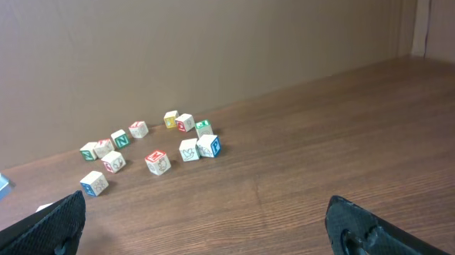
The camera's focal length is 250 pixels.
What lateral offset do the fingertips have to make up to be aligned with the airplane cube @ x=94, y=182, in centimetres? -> left: 19.6 centimetres
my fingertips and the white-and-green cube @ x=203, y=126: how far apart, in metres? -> 0.407 metres
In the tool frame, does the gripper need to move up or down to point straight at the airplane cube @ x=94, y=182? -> down
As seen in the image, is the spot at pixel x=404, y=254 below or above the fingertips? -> below
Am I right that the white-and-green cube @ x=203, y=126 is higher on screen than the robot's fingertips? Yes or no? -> yes
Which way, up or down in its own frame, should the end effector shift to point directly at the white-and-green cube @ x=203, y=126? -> down
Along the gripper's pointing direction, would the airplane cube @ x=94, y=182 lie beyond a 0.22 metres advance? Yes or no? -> yes
